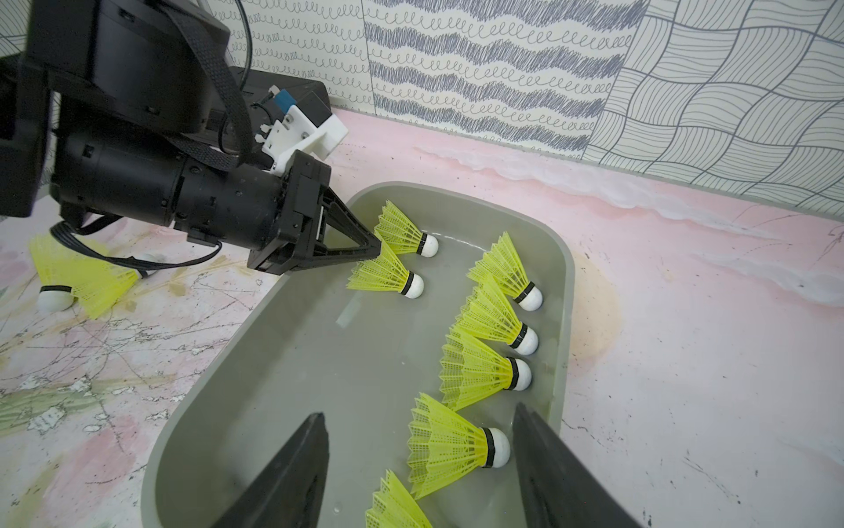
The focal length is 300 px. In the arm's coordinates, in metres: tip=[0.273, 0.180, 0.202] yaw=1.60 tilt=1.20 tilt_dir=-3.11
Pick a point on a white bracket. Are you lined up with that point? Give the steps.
White bracket: at (303, 133)
Going straight down, the gripper lands at: (421, 488)
Gap right in the picture ≈ -0.103 m
Gap up in the picture ≈ 0.221 m
Picture right, in the arm's axes = (cos(yaw), sin(yaw)) = (cos(1.60), sin(1.60)) = (-0.029, 1.000)
Picture up, in the arm's axes = (-sin(yaw), cos(yaw)) = (-1.000, -0.029)
Move = gap right × picture right + gap up × picture up = -0.103 × (-0.029, 1.000) + 0.221 × (-1.000, -0.029) = (-0.218, -0.109) m
Target = tip + move = (0.273, 0.180) + (-0.218, -0.109) = (0.055, 0.071) m
Length of the move = √((-0.218)² + (-0.109)²) = 0.244 m
Lined up (within 0.02 m)? 0.244 ≥ 0.02, so no
